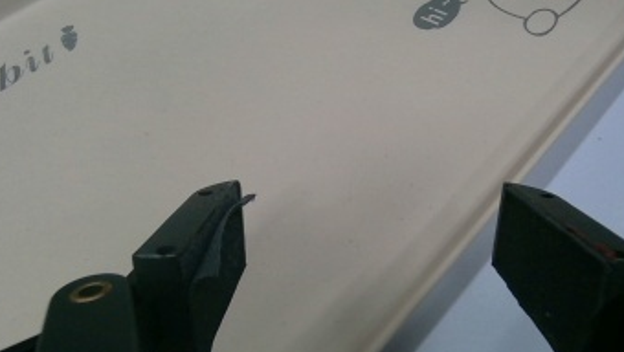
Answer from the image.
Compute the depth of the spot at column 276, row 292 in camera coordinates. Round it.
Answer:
14 centimetres from the camera.
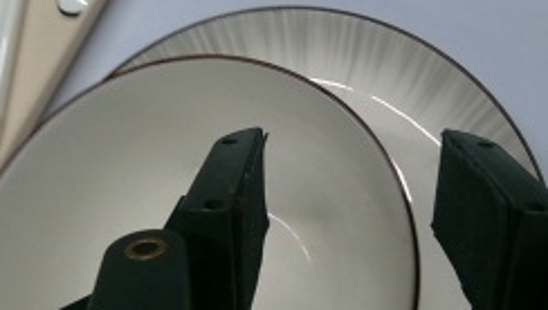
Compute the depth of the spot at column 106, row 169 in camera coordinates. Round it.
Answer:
15 centimetres from the camera.
